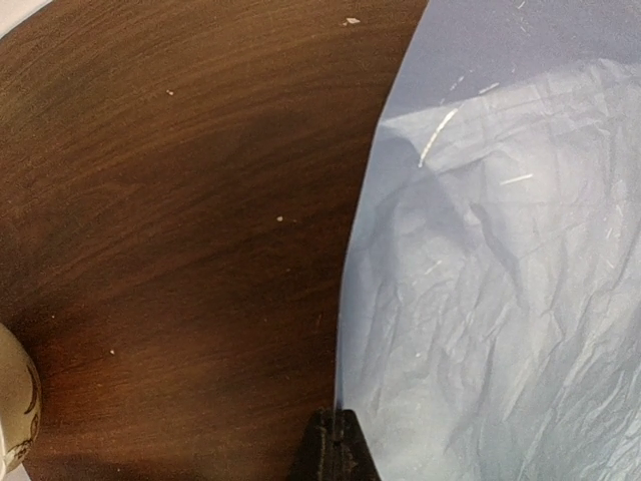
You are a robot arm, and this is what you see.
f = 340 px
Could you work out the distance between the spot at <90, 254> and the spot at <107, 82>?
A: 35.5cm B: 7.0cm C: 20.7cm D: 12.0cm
D: 12.0cm
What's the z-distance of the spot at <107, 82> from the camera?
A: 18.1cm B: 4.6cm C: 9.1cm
A: 18.1cm
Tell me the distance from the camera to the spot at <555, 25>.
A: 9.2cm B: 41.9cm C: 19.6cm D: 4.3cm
C: 19.6cm
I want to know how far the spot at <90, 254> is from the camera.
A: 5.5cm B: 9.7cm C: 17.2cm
C: 17.2cm
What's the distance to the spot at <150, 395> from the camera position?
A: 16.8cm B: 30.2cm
A: 16.8cm
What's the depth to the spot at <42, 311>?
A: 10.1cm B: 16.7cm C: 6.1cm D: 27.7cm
B: 16.7cm
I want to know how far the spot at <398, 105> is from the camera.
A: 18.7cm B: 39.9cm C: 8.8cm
A: 18.7cm
